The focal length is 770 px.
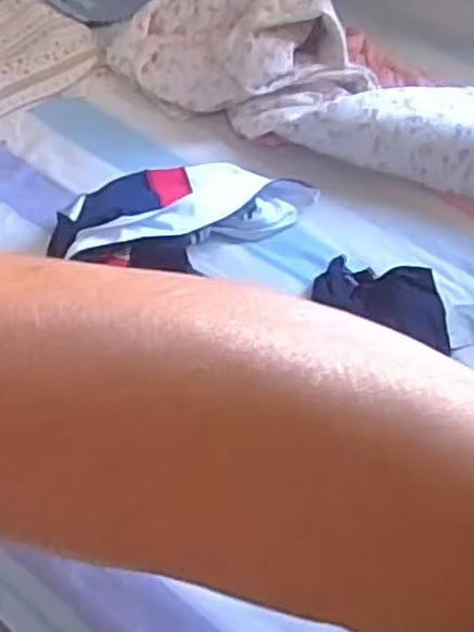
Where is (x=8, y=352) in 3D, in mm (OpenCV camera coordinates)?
(-40, 5, 140)

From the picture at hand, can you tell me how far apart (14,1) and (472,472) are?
1676 millimetres

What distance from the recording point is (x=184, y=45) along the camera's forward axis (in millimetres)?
1537

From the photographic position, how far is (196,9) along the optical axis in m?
1.551

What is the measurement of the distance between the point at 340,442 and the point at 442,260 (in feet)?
3.919

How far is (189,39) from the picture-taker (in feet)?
5.080

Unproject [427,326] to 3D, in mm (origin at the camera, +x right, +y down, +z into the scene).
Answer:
(283, 10, 1147)

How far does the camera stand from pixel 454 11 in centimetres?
171.2

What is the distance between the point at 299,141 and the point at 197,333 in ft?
4.222

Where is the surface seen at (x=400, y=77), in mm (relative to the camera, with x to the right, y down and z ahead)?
(339, -495, 1528)

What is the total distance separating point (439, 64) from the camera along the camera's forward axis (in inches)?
71.66

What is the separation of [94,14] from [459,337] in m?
1.104

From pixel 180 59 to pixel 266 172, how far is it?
31.1 centimetres

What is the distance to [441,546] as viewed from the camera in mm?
161

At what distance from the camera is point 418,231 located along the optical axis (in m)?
1.360

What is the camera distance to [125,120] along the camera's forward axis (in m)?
1.530

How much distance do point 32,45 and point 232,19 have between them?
0.423m

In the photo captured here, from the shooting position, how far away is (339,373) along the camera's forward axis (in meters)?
0.158
